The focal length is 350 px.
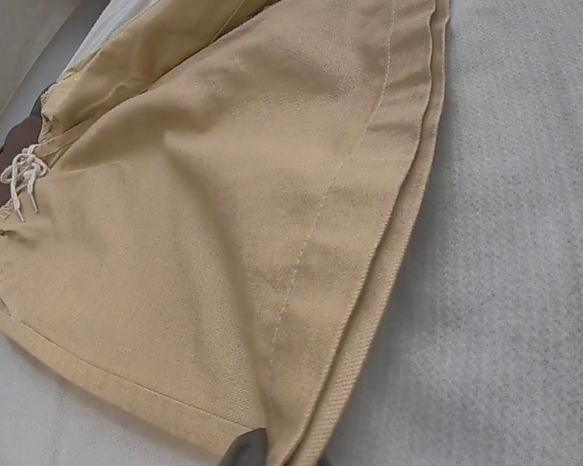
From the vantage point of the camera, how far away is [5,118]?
31.71 inches

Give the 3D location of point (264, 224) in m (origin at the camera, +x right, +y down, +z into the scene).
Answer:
(-0.009, -0.003, 0.116)

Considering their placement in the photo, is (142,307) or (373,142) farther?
(142,307)

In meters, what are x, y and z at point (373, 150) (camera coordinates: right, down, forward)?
(0.026, -0.026, 0.108)

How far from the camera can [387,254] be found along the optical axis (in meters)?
0.091

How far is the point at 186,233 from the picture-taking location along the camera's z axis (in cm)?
14.7

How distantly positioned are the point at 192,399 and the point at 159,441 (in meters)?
0.033

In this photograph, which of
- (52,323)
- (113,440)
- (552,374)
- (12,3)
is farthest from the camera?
(12,3)

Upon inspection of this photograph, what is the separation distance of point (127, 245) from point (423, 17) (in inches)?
6.63

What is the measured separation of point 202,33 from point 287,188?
16.8cm

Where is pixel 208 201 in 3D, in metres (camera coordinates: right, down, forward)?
(-0.034, -0.013, 0.143)

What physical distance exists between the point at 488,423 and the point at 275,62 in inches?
6.14

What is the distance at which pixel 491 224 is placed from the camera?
8.6 centimetres

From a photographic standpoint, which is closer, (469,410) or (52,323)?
(469,410)

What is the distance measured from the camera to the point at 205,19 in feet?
0.695

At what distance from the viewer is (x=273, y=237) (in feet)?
0.368

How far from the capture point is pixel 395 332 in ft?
0.288

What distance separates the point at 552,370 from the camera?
0.209 feet

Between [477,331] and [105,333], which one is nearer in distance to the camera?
[477,331]

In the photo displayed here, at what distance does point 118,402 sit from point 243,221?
9.3 cm

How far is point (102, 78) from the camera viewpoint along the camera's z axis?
25.5cm

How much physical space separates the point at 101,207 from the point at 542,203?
0.719ft

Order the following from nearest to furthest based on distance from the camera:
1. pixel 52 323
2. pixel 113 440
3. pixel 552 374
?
pixel 552 374, pixel 113 440, pixel 52 323
